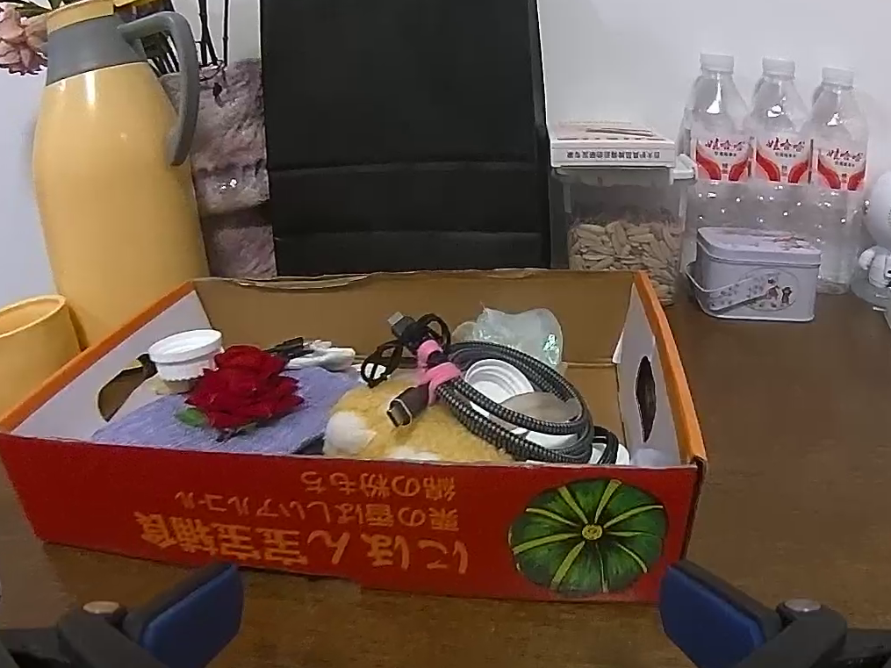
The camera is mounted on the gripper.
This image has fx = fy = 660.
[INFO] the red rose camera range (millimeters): 323
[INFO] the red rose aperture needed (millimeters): 52
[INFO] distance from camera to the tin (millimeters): 503
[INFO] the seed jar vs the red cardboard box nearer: red cardboard box
